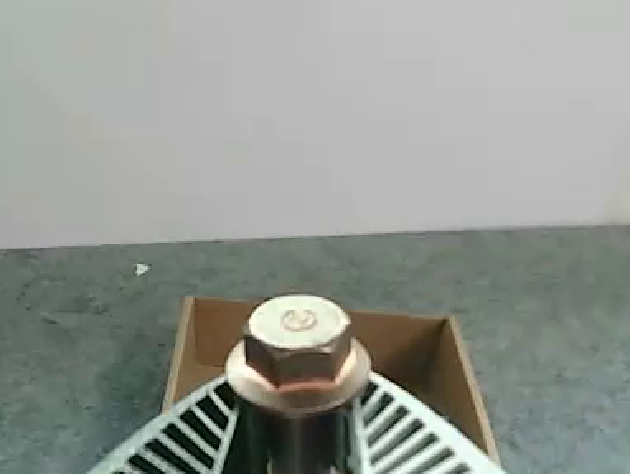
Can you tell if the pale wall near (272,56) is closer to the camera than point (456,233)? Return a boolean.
true
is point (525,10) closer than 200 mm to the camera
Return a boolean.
false
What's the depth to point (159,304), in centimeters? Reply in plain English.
Seen from the camera, point (159,304) lies at a depth of 46.6 cm.
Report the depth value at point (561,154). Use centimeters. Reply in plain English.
Along the camera's viewing axis, point (561,154) is 56.6 cm out.
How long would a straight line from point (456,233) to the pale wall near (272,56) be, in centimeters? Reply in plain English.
In the real scene, point (456,233) and the pale wall near (272,56) are separated by 21.3 cm, point to point.
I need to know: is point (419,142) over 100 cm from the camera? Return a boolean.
false
